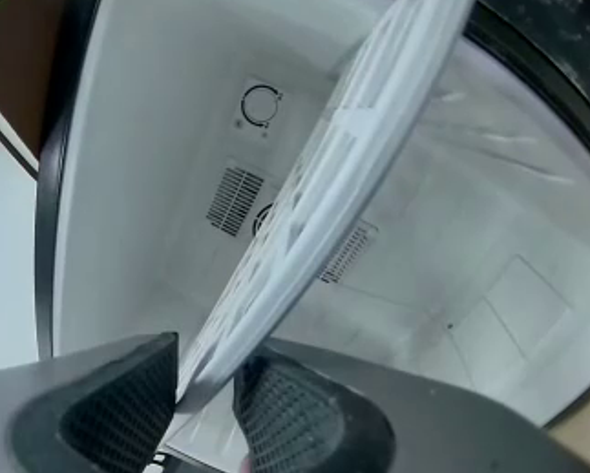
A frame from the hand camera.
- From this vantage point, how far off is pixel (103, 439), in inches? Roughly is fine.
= 2
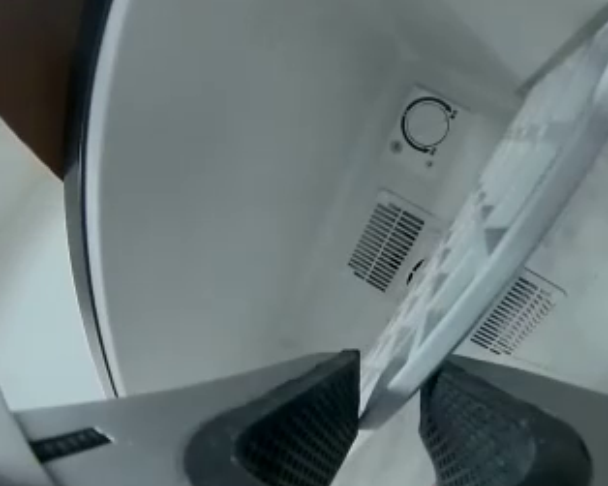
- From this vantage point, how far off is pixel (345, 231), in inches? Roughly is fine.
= 11
